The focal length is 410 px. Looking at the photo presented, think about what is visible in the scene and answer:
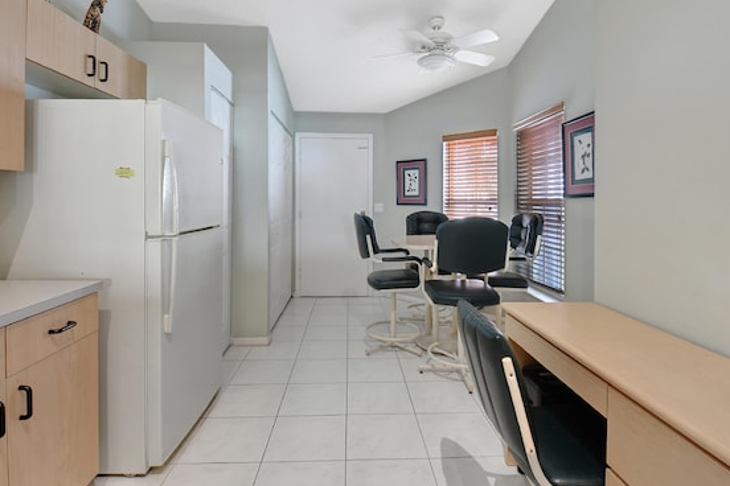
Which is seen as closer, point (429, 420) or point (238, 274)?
point (429, 420)

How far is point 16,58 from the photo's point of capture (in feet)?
5.08

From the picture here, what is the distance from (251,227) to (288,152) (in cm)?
165

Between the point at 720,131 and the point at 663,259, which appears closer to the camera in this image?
the point at 720,131

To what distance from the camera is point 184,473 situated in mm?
1854

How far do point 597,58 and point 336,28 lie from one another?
7.32 ft

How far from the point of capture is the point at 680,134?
131 centimetres

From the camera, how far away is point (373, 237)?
3398 millimetres

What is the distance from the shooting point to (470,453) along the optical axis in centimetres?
197

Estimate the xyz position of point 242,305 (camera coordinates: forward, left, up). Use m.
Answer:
(3.45, 1.03, -0.52)

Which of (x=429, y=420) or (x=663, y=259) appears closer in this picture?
(x=663, y=259)

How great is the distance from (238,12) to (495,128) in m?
2.78

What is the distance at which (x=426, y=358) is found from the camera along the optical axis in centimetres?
319

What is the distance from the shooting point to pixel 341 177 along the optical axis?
17.1 ft

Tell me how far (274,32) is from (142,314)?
267 cm

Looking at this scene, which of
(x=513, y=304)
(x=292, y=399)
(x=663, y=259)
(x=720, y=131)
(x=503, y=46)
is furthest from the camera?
(x=503, y=46)

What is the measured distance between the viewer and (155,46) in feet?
8.82

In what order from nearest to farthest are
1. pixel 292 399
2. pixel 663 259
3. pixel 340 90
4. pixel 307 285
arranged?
pixel 663 259
pixel 292 399
pixel 340 90
pixel 307 285

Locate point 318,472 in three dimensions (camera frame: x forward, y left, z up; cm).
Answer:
(186, 21, -103)

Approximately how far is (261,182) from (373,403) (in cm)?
198

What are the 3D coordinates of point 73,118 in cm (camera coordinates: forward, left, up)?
(167, 119, 51)

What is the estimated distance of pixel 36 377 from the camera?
134 cm

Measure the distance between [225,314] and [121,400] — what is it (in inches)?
61.4
